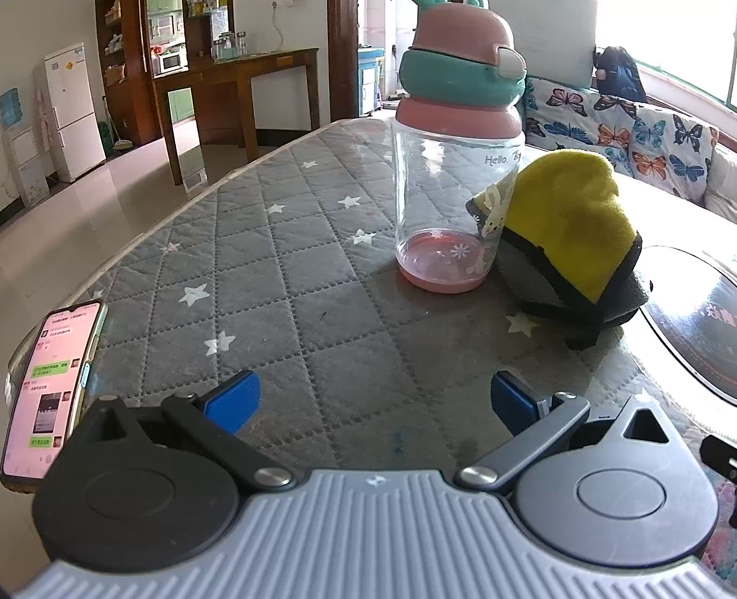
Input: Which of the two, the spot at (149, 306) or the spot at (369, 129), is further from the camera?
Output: the spot at (369, 129)
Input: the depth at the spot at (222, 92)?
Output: roughly 232 cm
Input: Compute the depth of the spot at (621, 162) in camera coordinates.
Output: roughly 134 cm
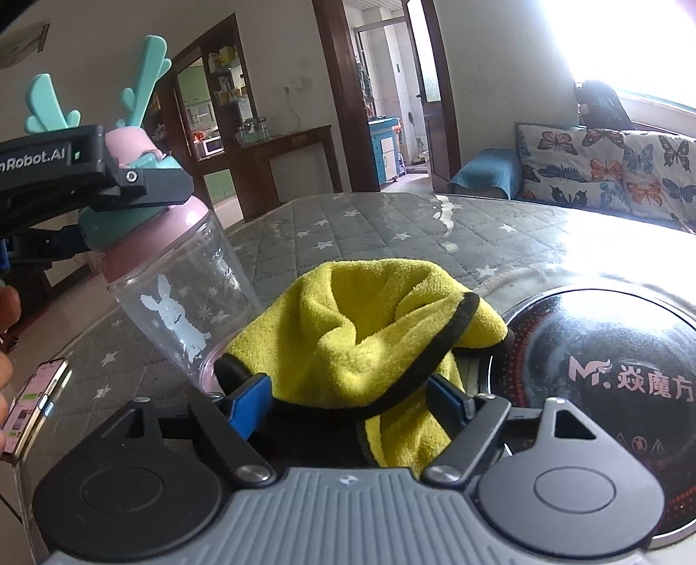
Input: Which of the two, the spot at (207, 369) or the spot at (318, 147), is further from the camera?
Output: the spot at (318, 147)
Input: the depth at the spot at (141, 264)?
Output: roughly 14 cm
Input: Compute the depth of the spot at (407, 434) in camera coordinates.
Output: roughly 15 cm
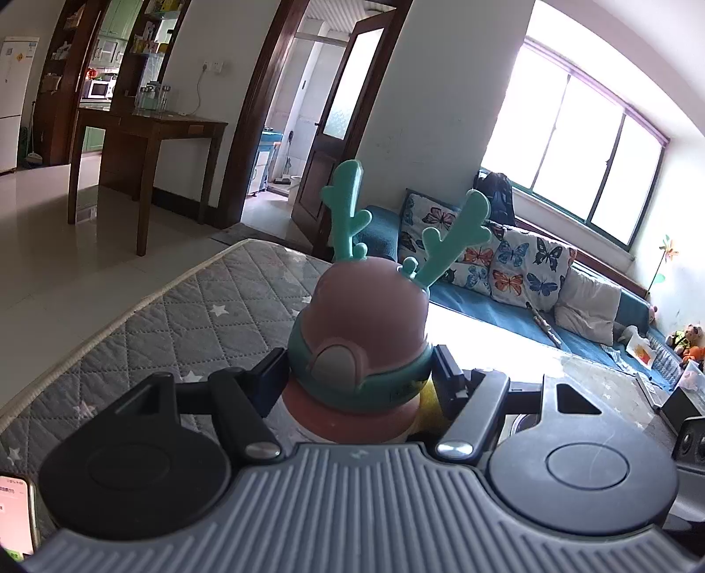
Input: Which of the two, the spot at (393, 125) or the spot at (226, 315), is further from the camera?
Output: the spot at (393, 125)
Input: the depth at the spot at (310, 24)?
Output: roughly 341 cm
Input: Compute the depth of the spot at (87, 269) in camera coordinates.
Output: roughly 131 cm
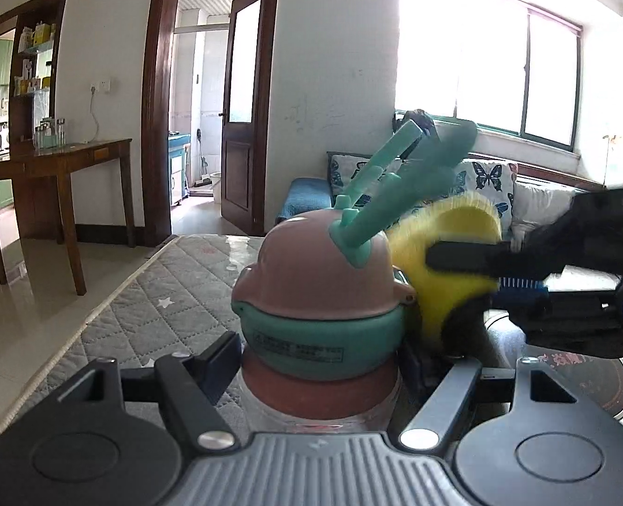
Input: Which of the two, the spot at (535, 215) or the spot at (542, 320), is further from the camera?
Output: the spot at (535, 215)
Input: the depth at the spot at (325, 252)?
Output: roughly 11 cm
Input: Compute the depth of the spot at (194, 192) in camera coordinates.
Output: roughly 370 cm
